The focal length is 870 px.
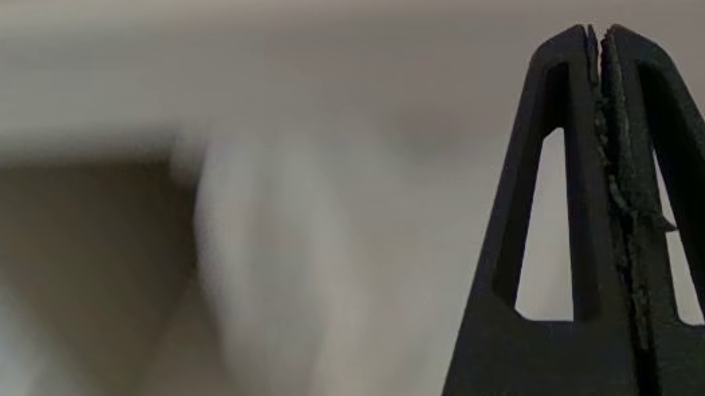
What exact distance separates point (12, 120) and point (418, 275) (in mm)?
334

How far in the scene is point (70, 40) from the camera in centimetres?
54.8

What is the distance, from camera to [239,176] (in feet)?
2.48

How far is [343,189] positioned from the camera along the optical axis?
2.431 ft

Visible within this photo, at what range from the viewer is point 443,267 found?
29.70 inches

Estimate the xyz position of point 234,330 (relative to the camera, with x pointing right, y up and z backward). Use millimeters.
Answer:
(-104, -120, -861)

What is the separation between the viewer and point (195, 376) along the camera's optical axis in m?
0.96

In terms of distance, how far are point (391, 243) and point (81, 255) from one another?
0.31 meters

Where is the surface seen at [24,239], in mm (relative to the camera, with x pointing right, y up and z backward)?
(-272, -32, -818)

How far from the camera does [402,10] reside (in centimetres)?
48.4

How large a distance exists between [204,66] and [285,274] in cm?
30.5

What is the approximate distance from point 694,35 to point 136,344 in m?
0.69

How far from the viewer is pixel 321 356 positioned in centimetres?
85.7

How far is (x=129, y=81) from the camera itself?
56.5cm

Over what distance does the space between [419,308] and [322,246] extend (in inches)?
3.93

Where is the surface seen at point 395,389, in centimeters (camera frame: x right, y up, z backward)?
(4.2, -17.3, -82.3)

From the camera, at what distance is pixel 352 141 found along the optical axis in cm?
70.4
